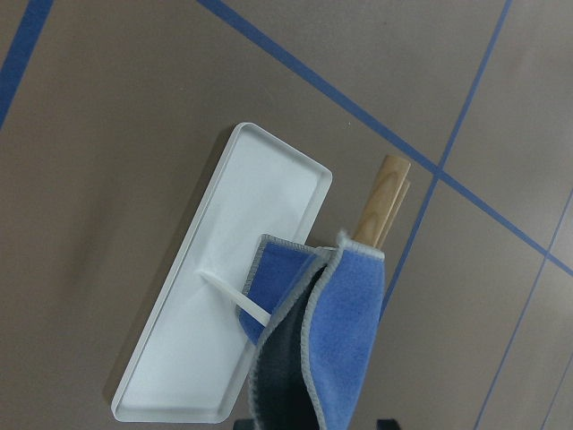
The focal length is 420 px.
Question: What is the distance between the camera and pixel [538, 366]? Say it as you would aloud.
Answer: Eighty-five centimetres.

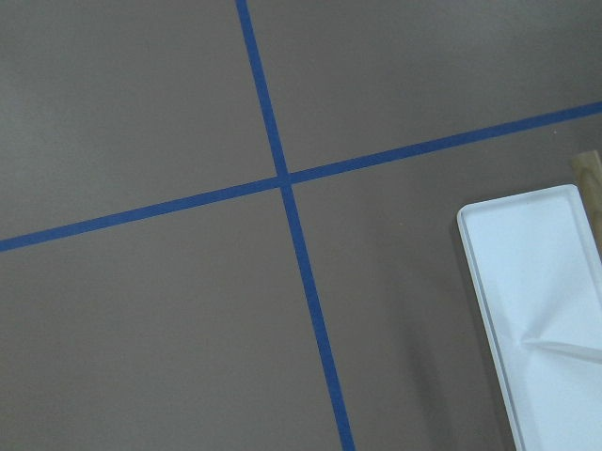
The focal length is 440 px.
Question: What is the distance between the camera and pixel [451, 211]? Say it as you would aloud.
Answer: Thirty-eight centimetres.

